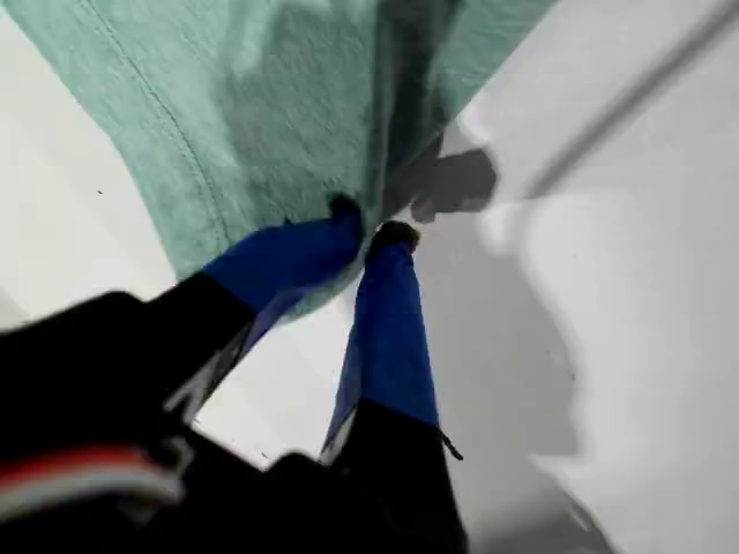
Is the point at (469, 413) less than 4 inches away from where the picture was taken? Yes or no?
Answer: No
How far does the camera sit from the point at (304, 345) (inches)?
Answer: The point at (304, 345) sits about 8.4 inches away.
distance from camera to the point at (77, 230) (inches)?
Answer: 8.7 inches from the camera.
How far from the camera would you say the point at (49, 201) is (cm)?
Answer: It's roughly 21.6 centimetres from the lens.
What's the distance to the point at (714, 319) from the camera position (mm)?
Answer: It's about 152 millimetres away.
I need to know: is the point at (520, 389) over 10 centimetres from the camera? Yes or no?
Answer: Yes
